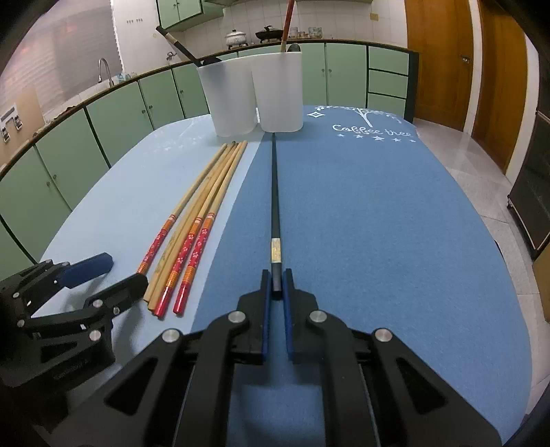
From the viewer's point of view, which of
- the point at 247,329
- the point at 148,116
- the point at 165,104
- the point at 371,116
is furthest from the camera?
the point at 165,104

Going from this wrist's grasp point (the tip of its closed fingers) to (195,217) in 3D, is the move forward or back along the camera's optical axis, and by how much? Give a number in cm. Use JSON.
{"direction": "forward", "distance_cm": 4.4}

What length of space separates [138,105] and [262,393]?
5.976 feet

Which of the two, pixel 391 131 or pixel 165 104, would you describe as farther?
pixel 165 104

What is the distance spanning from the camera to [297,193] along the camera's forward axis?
187 mm

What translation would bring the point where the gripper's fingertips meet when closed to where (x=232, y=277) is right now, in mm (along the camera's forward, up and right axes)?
(4, 2, -30)

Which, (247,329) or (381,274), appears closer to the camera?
(247,329)

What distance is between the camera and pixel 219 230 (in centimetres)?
16.5

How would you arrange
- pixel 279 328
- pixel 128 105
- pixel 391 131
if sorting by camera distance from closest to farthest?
pixel 279 328 < pixel 391 131 < pixel 128 105

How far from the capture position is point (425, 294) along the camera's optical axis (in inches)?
4.16

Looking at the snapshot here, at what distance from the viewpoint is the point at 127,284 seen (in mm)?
111

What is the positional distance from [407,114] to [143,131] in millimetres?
2285

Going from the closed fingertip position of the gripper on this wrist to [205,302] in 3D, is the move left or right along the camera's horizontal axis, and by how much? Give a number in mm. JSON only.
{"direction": "left", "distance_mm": 46}

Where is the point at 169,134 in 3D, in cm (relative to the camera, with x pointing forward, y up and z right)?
(37.9, 19.4, -22.7)

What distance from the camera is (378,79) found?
135.1cm

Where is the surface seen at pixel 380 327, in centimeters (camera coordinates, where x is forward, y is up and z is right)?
(9.9, -5.8, 5.9)

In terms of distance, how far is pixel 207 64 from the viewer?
0.217 meters

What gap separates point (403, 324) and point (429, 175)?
181mm

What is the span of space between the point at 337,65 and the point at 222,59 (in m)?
1.120

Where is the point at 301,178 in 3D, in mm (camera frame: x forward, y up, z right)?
(203, 46, 25)

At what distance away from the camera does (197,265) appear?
0.142 metres

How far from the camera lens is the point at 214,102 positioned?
0.266 meters

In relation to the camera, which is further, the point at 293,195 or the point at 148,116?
the point at 148,116

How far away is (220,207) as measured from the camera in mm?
185

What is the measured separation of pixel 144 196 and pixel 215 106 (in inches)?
6.58

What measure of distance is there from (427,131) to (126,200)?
2.337 m

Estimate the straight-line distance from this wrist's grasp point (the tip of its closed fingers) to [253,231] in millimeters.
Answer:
48
